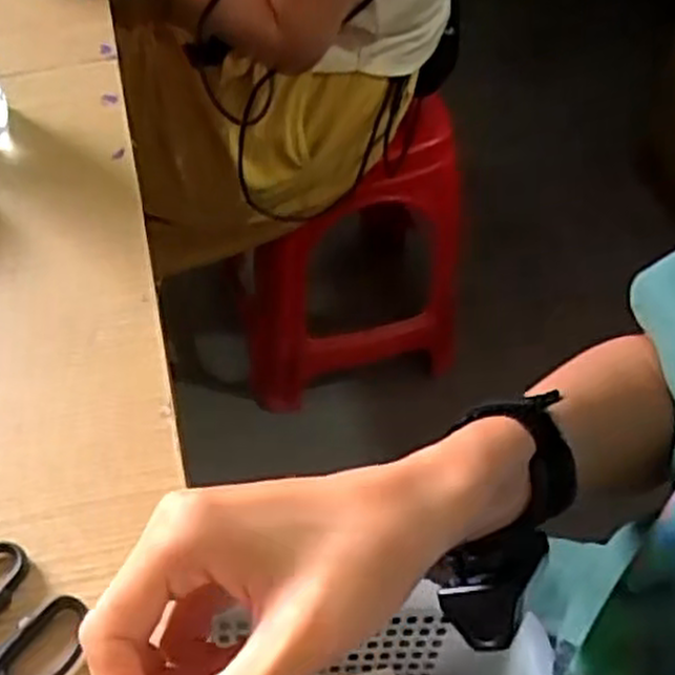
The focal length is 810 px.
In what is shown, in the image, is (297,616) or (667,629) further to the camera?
(667,629)

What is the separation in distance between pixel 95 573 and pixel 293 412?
3.316 ft

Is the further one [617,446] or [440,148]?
[440,148]

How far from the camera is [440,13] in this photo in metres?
0.903

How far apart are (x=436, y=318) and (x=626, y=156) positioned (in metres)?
0.535

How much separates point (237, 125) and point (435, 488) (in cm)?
64.1

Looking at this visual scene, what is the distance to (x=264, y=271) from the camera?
4.334 ft

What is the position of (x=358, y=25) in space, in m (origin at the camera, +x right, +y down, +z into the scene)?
(0.019, -0.319, 0.843)

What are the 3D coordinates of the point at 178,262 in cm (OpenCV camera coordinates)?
(-21.1, -9.8, 105.8)

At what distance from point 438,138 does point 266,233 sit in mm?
261

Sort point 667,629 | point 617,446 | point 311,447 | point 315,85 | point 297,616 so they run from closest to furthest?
point 297,616 → point 667,629 → point 617,446 → point 315,85 → point 311,447

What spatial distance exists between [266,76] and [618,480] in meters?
0.567

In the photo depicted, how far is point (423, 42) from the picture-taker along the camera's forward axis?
2.988 ft

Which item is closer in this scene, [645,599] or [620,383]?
[645,599]

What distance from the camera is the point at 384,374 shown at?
1.395m

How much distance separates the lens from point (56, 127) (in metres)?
0.592

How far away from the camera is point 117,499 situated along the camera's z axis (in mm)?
406

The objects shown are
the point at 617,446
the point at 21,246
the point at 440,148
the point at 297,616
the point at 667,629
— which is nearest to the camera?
the point at 297,616

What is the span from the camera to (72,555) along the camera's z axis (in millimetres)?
388

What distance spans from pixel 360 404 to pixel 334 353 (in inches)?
7.11

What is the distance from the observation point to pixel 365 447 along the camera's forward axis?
143.7 centimetres

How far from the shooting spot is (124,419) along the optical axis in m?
0.433

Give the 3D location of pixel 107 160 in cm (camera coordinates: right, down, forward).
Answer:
(-16.6, -12.7, 57.1)
